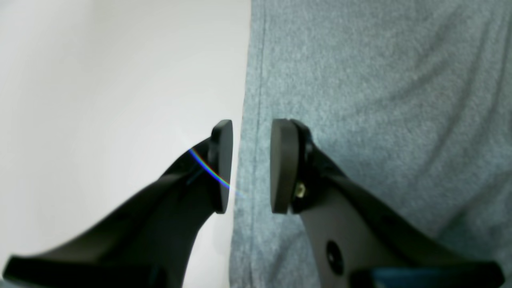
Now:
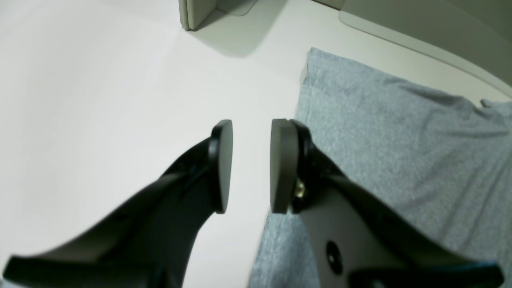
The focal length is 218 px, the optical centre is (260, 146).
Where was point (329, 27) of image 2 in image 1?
out of view
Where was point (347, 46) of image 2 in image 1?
out of view
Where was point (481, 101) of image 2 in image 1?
out of view
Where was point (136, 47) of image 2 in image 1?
[57, 22]
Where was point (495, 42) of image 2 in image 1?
out of view
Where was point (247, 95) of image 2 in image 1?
[189, 28]
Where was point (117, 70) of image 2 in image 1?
[47, 54]
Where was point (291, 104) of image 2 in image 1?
[242, 20]
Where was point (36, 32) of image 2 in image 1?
out of view
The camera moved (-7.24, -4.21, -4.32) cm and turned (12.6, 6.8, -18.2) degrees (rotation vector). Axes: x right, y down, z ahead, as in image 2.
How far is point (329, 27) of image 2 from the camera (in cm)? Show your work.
Same point in image 1: out of view, so can't triangulate
Depth: about 52.7 cm
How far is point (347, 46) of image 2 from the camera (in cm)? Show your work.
Same point in image 1: out of view, so can't triangulate
Depth: about 50.4 cm
